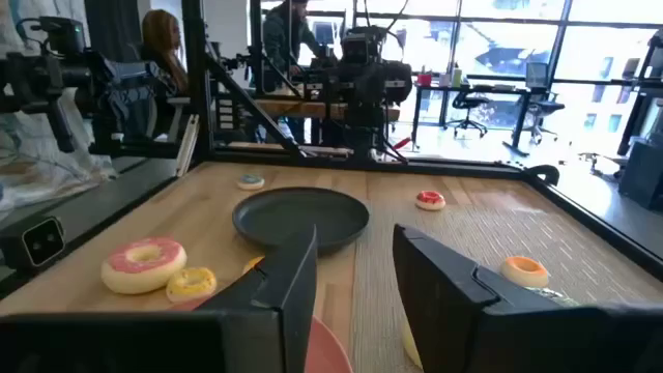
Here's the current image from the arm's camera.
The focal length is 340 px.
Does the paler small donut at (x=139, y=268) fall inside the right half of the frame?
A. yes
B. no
B. no
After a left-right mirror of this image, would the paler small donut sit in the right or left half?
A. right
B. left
A. right
